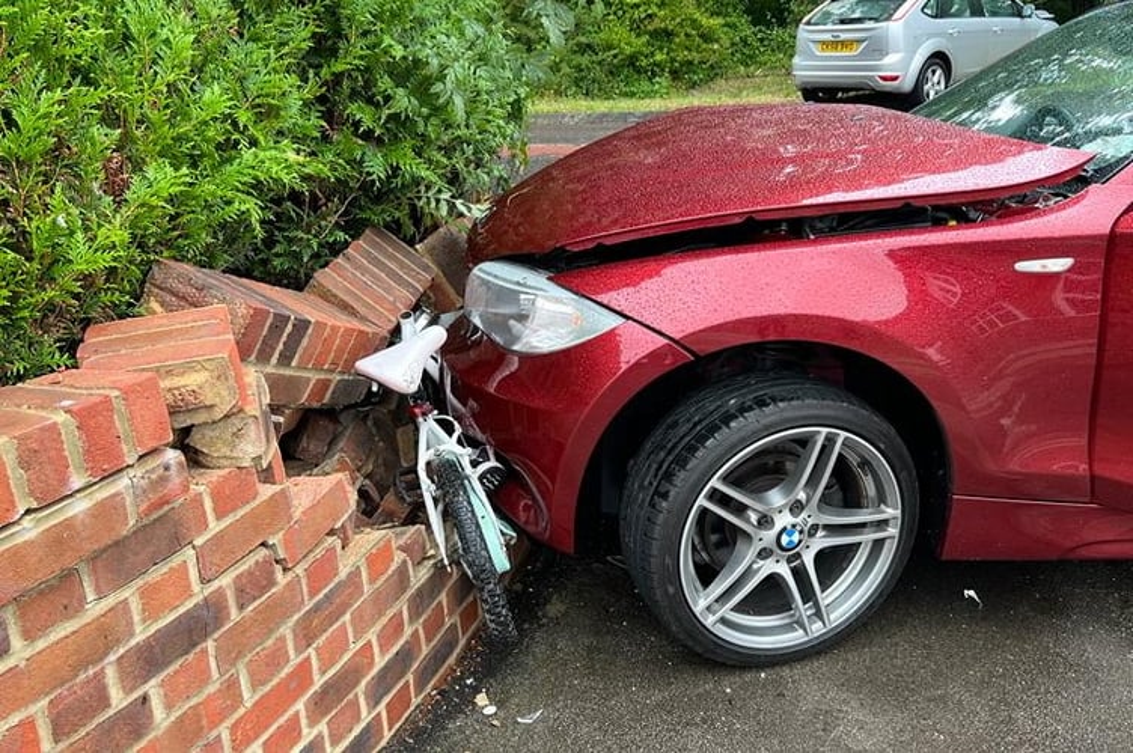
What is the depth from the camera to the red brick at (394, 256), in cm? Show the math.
Opposite edges: (363, 233), (433, 279)
Actual span across the view ~ 27.4 cm
Span in the image = sqrt((433 - 363)**2 + (279 - 233)**2) = 84 px
Focal length ~ 970 px
Distance = focal length * actual span / span in the image = 970 * 27.4 / 84 = 316.4 cm
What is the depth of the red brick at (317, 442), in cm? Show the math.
Opposite edges: (329, 412), (302, 462)
Actual span across the view ~ 15.7 cm
Span in the image = sqrt((329 - 302)**2 + (462 - 412)**2) = 57 px
Distance = focal length * actual span / span in the image = 970 * 15.7 / 57 = 267.2 cm
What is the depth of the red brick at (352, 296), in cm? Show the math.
Opposite edges: (313, 276), (397, 318)
Actual span across the view ~ 27.4 cm
Span in the image = sqrt((397 - 313)**2 + (318 - 276)**2) = 94 px
Distance = focal length * actual span / span in the image = 970 * 27.4 / 94 = 282.7 cm
